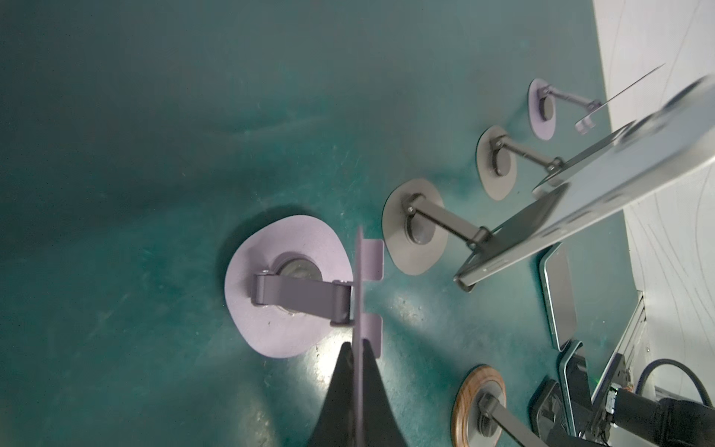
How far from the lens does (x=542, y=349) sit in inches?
14.43

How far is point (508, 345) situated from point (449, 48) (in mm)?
341

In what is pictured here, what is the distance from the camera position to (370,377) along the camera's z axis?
7.7 centimetres

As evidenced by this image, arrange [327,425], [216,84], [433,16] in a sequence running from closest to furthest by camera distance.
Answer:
[327,425]
[216,84]
[433,16]

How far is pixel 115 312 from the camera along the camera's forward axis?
0.132 m

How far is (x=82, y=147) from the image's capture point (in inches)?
4.95

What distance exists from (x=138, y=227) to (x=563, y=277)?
516mm

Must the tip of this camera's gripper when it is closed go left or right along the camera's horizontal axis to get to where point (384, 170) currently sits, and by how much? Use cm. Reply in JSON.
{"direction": "right", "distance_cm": 2.9}

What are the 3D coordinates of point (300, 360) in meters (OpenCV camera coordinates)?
(-0.038, 0.098, 0.182)

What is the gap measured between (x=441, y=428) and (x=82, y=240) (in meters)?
0.324

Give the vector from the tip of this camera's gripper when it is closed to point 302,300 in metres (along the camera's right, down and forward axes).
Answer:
(-0.025, -0.011, 0.034)

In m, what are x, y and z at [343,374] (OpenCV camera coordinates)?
(-0.003, 0.046, 0.078)

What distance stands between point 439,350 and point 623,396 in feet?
1.611

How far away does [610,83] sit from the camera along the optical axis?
1.822 feet

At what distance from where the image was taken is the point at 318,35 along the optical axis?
192 millimetres

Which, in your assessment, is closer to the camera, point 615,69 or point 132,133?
point 132,133

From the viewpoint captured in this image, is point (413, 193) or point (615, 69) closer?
point (413, 193)

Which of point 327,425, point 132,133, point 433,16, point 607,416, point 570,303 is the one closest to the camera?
point 327,425

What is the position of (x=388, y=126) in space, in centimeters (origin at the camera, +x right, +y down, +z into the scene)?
(3.1, -7.5, 22.5)

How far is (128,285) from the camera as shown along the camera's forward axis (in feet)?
0.440

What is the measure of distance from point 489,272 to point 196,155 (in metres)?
0.194

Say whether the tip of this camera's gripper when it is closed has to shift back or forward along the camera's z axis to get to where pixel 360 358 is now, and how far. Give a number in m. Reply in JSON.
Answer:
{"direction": "back", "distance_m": 0.018}

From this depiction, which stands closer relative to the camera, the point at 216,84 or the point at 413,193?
the point at 216,84

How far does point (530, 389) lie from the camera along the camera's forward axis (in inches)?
13.70

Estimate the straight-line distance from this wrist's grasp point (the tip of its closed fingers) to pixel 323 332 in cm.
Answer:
9.1

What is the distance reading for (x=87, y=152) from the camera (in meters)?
0.127

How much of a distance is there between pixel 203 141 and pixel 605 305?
71.2 centimetres
